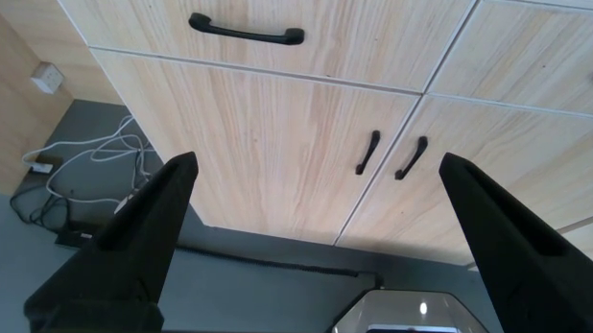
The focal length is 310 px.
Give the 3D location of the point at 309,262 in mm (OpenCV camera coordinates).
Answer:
(41, 307, 1015)

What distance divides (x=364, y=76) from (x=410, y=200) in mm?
357

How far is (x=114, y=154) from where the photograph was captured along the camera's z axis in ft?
3.727

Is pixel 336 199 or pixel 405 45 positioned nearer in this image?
pixel 405 45

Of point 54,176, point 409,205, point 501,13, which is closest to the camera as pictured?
point 501,13

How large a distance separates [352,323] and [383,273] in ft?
0.890

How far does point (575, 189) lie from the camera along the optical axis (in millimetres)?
541

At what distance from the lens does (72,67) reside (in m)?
1.086

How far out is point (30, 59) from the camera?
3.443 ft

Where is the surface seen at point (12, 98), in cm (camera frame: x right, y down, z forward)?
(-89.0, -21.4, 101.6)

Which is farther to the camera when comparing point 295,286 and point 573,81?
point 295,286

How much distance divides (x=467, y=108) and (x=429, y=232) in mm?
473

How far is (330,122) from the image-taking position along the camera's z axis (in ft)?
1.550

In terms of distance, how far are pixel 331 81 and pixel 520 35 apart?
0.197m

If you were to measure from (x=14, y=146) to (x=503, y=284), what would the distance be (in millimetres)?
1361

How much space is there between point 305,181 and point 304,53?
0.322m

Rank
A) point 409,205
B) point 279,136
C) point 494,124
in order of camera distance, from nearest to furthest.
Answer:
point 494,124 < point 279,136 < point 409,205

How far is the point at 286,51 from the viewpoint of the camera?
37.2 centimetres

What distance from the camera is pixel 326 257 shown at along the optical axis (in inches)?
40.33

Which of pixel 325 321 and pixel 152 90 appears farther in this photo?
pixel 325 321

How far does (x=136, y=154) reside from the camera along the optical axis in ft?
3.739

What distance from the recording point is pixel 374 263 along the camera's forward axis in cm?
102.5

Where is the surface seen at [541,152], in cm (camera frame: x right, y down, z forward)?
(35.8, -2.1, 46.5)
